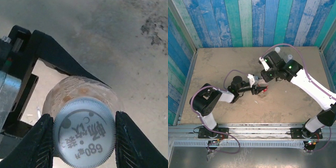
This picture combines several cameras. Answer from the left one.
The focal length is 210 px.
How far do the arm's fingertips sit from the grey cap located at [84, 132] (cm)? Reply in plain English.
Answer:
The Euclidean distance from the gripper fingertips to the grey cap located at [84, 132] is 1.0 cm.
